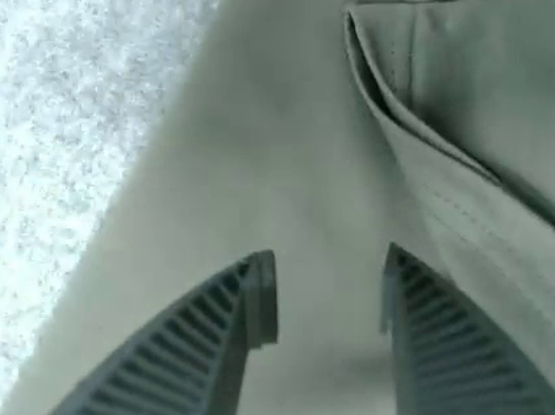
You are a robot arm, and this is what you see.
the olive cloth seen at (287, 113) farther than the folded sleeve hem seen at (387, 41) by (inches):
0.9
distance from camera to pixel (399, 218) (inches):
6.2
pixel (80, 59) rearward offset from pixel (372, 57) (inches):
1.4
